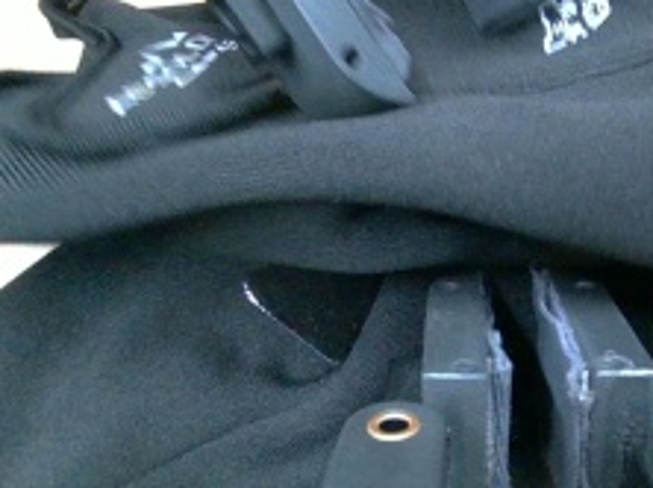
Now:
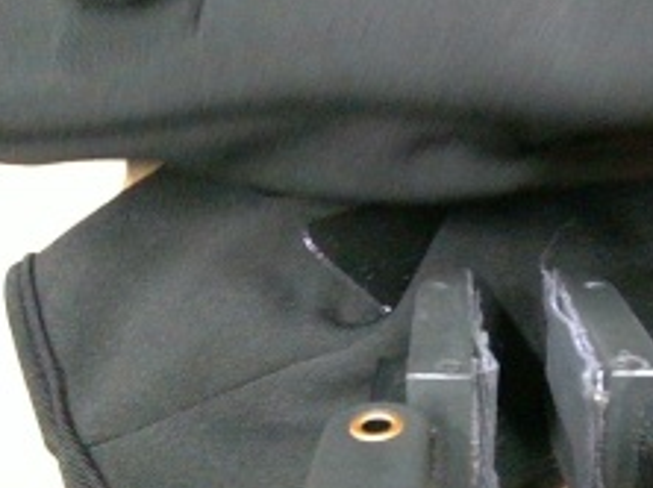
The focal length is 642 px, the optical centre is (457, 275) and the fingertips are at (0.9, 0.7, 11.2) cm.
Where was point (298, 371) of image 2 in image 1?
[243, 436]
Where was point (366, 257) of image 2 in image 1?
[310, 307]
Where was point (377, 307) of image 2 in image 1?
[326, 360]
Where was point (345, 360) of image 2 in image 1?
[293, 420]
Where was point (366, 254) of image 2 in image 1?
[310, 304]
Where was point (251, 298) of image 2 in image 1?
[189, 360]
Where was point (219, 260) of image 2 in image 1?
[153, 321]
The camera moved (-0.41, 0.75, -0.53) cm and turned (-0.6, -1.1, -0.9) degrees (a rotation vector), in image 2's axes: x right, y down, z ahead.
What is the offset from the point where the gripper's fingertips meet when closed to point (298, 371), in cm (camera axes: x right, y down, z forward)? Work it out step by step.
In image 1: (243, 436)
Lens distortion: small
Corrected for the turn = (243, 436) rotated by (0.6, 1.1, 0.9) degrees = (255, 425)
Shift in y = 425 - 371 = 54 px
Pixels from centre = 425 - 275 = 150 px
Depth = (focal length × move down - pixels from centre × move ahead) / shift = (642 × 0.75 - 150 × (-0.53)) / 54 = (481.5 - (-79.5)) / 54 = 561 / 54 = 10.4 cm
Right of the camera = (x - centre x) × depth / focal length = (298 - 457) × 10.4 / 642 = -2.6 cm
Down from the camera = (y - centre y) × depth / focal length = (371 - 275) × 10.4 / 642 = 1.6 cm
From the fingertips = (right, down, depth) - fingertips = (-2.6, 1.6, 10.4) - (0.9, 0.7, 11.2) = (-3.5, 0.9, -0.8) cm
Between the fingers? maybe
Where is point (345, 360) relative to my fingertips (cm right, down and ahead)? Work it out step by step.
In image 1: (293, 420)
Lens distortion: small
Corrected for the turn = (293, 420) rotated by (0.6, 1.1, 0.9) degrees = (304, 410)
Shift in y = 410 - 360 = 50 px
Pixels from centre = 410 - 275 = 135 px
Depth = (focal length × move down - pixels from centre × move ahead) / shift = (642 × 0.75 - 135 × (-0.53)) / 50 = (481.5 - (-71.55)) / 50 = 553.05 / 50 = 11.1 cm
Right of the camera = (x - centre x) × depth / focal length = (345 - 457) × 11.1 / 642 = -1.9 cm
Down from the camera = (y - centre y) × depth / focal length = (360 - 275) × 11.1 / 642 = 1.5 cm
From the fingertips = (right, down, depth) - fingertips = (-1.9, 1.5, 11.1) - (0.9, 0.7, 11.2) = (-2.8, 0.8, -0.1) cm
Between the fingers? maybe
